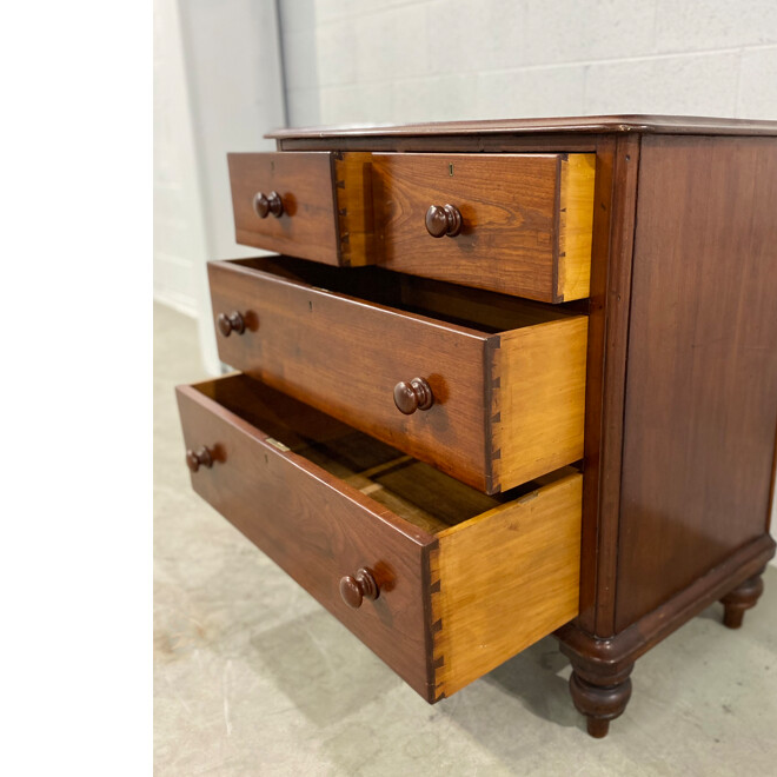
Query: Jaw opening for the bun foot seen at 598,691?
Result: 0.09 m.
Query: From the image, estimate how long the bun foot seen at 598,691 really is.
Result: 0.15 m.
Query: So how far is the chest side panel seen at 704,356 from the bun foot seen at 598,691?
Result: 0.56 m.
